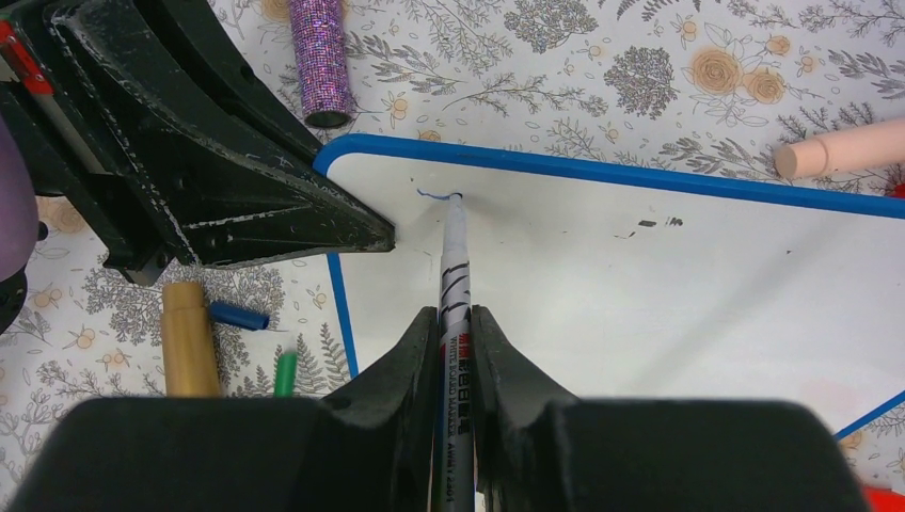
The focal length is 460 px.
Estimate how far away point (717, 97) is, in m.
0.37
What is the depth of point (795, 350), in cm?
22.2
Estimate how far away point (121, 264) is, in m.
0.17
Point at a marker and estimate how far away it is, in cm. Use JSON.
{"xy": [454, 442], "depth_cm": 10.9}
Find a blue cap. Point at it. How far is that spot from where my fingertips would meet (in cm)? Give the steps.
Where the fingertips would meet: at (454, 318), depth ≈ 14.9 cm
Blue cap: at (231, 315), depth ≈ 33.5 cm
Forward = object depth − fingertip depth = 33.5 − 14.9 = 18.6 cm
Right of the fingertips ≈ -16.4 cm
Down from the fingertips ≈ 2.1 cm
Distance = √(forward² + right² + down²) = √(18.6² + (-16.4)² + 2.1²) = 24.9 cm
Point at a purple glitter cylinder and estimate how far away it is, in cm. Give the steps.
Pixel: (318, 37)
Edge pixels: (297, 65), (344, 60)
Size in the image = √((344 − 297)² + (65 − 60)²) = 47 px
Actual size ≈ 3.5 cm
Distance from the camera = focal length × actual size ÷ size in the image = 460 × 3.5 ÷ 47 = 34.3 cm
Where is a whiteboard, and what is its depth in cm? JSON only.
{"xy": [664, 292], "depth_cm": 20.4}
